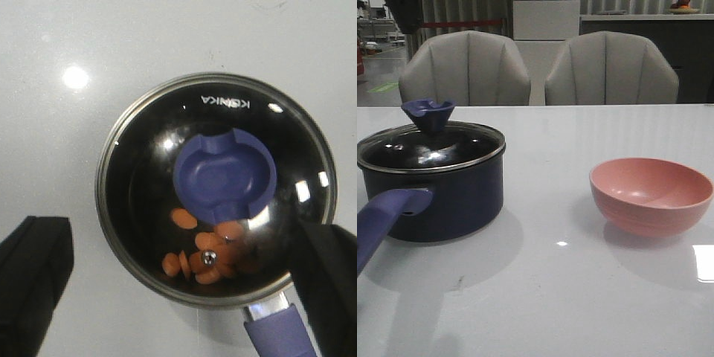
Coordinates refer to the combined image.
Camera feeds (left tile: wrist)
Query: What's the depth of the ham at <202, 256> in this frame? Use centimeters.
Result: Around 25.3 cm.
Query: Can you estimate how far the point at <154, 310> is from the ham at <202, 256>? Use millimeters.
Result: About 117 mm.
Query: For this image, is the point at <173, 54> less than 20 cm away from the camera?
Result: no
